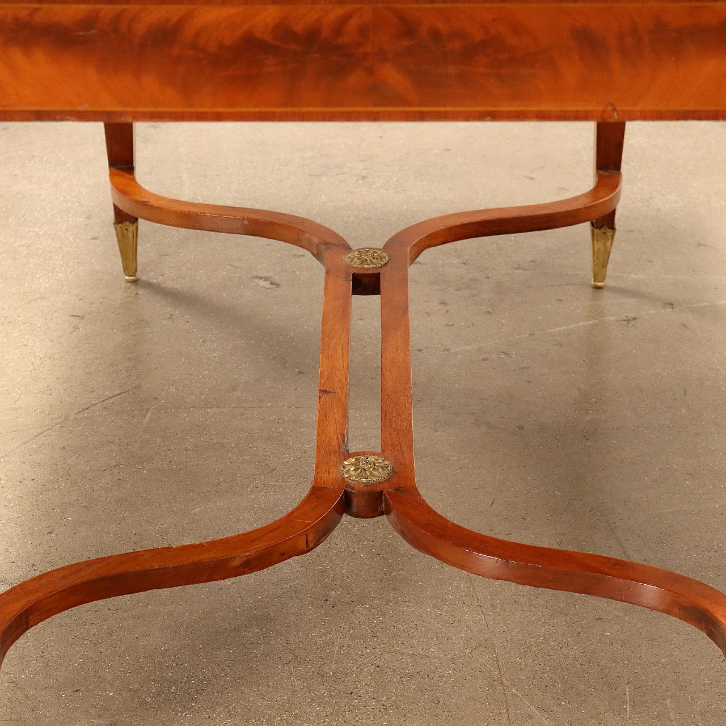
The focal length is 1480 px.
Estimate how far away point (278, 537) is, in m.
1.53
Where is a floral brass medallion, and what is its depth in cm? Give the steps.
Location: (367, 469)
Endpoints: (340, 469), (393, 469)
Size in the image = 393 - 340 = 53 px
Actual size ≈ 5.6 cm
Distance from the camera = focal length · actual size / size in the image = 1480 · 5.6 / 53 = 156.4 cm
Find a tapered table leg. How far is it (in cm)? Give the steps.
Location: (606, 222)
Endpoints: (599, 287), (611, 121)
Size in the image = √((611 - 599)² + (287 - 121)²) = 166 px
Actual size ≈ 24.3 cm
Distance from the camera = focal length · actual size / size in the image = 1480 · 24.3 / 166 = 216.7 cm
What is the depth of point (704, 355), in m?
2.08
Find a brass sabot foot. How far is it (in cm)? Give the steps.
Location: (601, 253)
Endpoints: (598, 287), (603, 227)
Size in the image = √((603 - 598)² + (287 - 227)²) = 60 px
Actual size ≈ 9.0 cm
Distance from the camera = focal length · actual size / size in the image = 1480 · 9.0 / 60 = 222.0 cm
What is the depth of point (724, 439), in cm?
189.7
